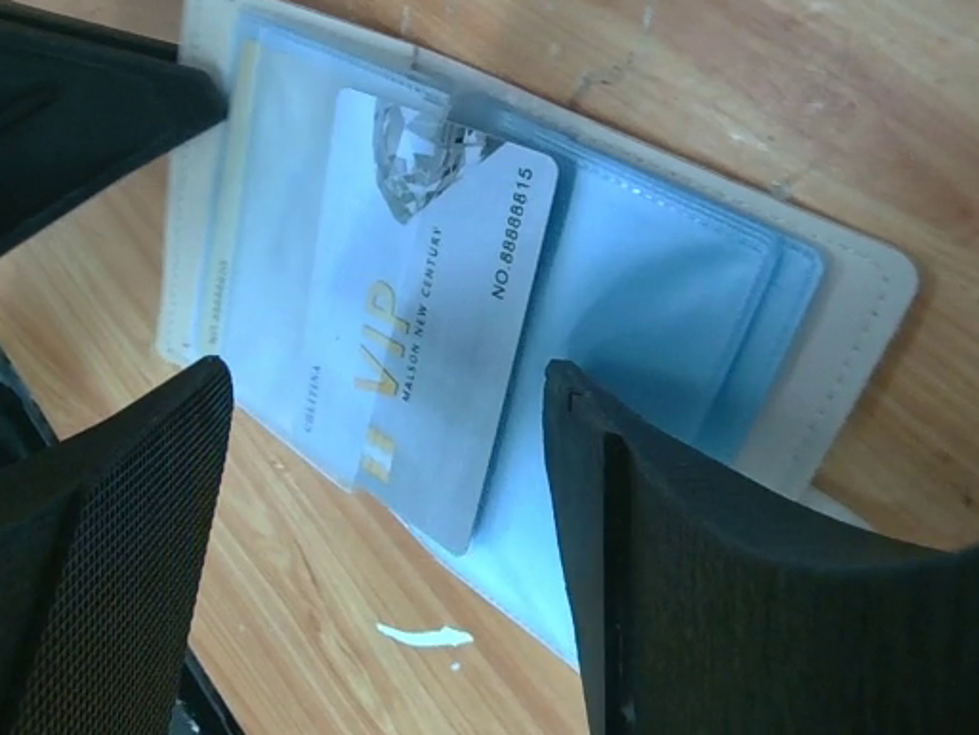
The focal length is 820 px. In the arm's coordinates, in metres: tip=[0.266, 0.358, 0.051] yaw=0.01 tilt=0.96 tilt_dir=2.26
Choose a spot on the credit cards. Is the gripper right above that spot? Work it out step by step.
Credit cards: at (430, 306)
Going straight down, the gripper lands at: (464, 355)
Gap right in the image ≈ -0.008 m
Gap up in the image ≈ 0.009 m
Image right, in the arm's axes = (cos(yaw), sin(yaw)) = (cos(0.01), sin(0.01)) = (1.000, 0.010)
Image up, in the arm's axes = (-sin(yaw), cos(yaw)) = (-0.010, 1.000)
Move = gap right × image right + gap up × image up = -0.008 × (1.000, 0.010) + 0.009 × (-0.010, 1.000) = (-0.008, 0.009) m
Goal = tip + move = (0.266, 0.358) + (-0.008, 0.009) = (0.258, 0.367) m
Distance to move = √((-0.008)² + 0.009²) = 0.012 m
Lined up (within 0.02 m)? 0.012 < 0.02, so yes
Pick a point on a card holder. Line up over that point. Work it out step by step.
Card holder: at (855, 319)
Going straight down, the gripper lands at: (464, 355)
Gap right in the image ≈ 0.068 m
Gap up in the image ≈ 0.016 m
Image right, in the arm's axes = (cos(yaw), sin(yaw)) = (cos(0.01), sin(0.01)) = (1.000, 0.010)
Image up, in the arm's axes = (-sin(yaw), cos(yaw)) = (-0.010, 1.000)
Move = gap right × image right + gap up × image up = 0.068 × (1.000, 0.010) + 0.016 × (-0.010, 1.000) = (0.068, 0.017) m
Goal = tip + move = (0.266, 0.358) + (0.068, 0.017) = (0.334, 0.375) m
Distance to move = √(0.068² + 0.017²) = 0.070 m
Lined up before the move (within 0.02 m)? 0.070 ≥ 0.02, so no
